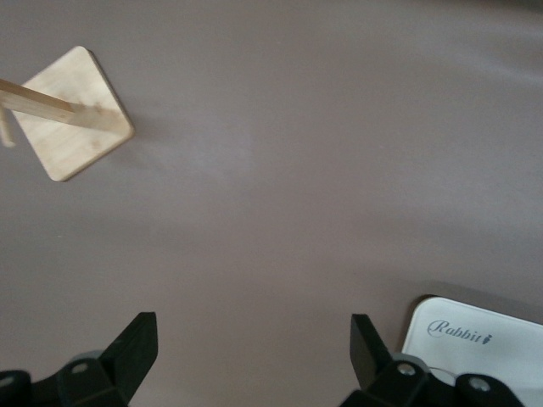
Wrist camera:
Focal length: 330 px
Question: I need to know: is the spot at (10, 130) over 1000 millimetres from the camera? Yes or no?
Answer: No

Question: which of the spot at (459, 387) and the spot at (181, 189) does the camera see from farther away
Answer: The spot at (181, 189)

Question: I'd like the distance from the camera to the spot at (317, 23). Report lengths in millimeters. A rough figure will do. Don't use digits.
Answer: Four hundred seventy-four millimetres

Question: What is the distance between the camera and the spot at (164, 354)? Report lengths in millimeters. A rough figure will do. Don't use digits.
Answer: Five hundred thirty-three millimetres

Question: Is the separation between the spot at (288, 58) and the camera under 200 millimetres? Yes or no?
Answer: No

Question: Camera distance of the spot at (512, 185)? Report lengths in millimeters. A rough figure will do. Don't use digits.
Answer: Four hundred fifty-six millimetres

